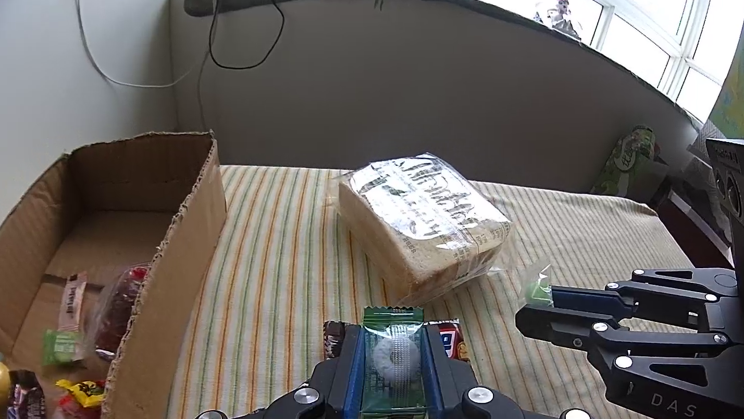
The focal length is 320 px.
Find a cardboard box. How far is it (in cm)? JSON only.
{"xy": [191, 239], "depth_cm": 14.2}
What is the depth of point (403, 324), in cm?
12.2
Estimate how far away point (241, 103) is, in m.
0.55
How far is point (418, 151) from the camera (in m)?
0.69
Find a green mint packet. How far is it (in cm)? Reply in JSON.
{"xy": [394, 364], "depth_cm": 11.1}
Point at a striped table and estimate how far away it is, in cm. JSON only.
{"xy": [582, 239], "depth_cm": 27.7}
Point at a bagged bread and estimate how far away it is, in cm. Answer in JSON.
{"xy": [425, 224], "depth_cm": 19.3}
